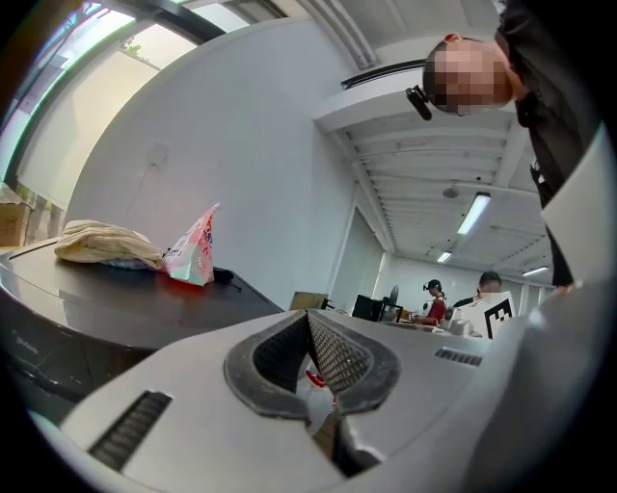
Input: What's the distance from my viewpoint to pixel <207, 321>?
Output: 0.6 ft.
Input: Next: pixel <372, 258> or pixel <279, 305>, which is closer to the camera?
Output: Pixel <279, 305>.
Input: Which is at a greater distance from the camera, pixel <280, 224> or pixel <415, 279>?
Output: Pixel <415, 279>.
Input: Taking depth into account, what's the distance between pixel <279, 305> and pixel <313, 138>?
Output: 5.4 ft.
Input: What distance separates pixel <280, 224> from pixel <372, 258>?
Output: 10.5 ft.
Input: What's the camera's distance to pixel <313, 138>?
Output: 4.1 ft.
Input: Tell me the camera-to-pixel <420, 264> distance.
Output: 11.8 ft.
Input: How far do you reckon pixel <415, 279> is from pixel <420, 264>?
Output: 1.6 ft.
